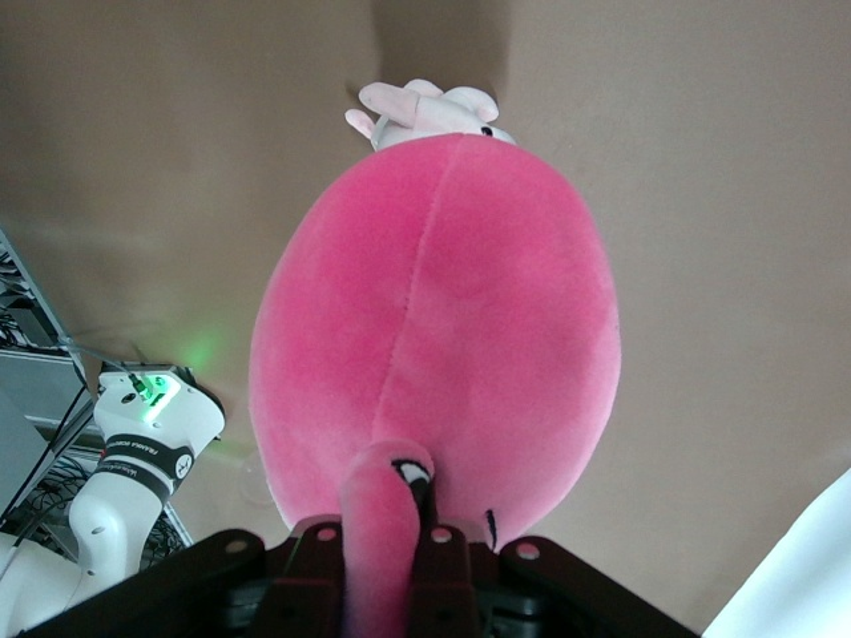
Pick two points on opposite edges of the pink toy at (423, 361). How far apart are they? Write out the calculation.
True span: about 15.3 cm
Endpoints: (271, 489), (592, 220)
Span in pixels = sqrt((592 - 271)^2 + (489 - 220)^2) = 419 px
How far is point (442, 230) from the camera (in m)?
0.173
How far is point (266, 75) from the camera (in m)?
0.502
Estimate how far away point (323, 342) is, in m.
0.168
